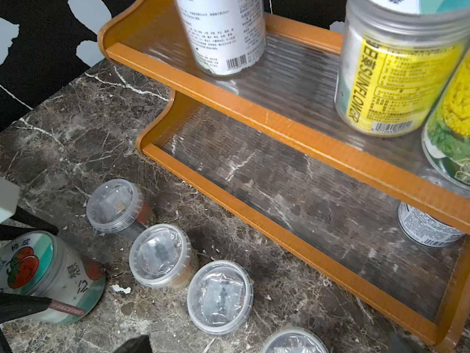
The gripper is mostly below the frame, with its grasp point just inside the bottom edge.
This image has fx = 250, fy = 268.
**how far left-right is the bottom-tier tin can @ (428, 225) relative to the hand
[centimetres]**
Right by 17.2 centimetres

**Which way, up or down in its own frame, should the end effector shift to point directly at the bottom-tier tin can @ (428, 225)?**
Down

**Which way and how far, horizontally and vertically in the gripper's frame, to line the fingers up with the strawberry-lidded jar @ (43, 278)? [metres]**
Left by 0.240 metres / down by 0.093 metres

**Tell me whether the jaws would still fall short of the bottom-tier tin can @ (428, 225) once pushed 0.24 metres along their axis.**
No

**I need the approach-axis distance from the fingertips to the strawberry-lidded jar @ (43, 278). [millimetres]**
139 millimetres

